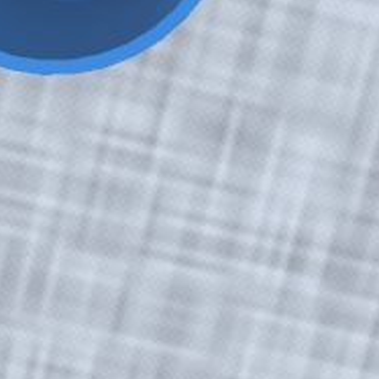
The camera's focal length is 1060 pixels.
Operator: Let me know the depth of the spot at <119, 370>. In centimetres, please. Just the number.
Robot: 30.7
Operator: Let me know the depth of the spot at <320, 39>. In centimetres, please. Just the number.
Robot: 29.3
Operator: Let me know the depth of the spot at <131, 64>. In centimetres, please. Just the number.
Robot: 29.1
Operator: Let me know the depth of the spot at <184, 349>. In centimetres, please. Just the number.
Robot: 30.7
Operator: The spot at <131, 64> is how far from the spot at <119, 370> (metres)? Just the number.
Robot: 0.088
